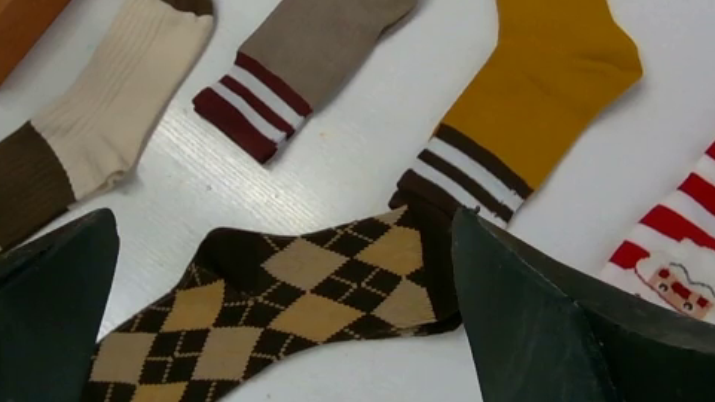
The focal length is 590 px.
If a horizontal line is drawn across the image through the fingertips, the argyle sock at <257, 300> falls below it.
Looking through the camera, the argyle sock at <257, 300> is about 39 centimeters away.
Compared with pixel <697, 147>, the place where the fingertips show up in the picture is lower.
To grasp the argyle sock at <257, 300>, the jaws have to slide left.
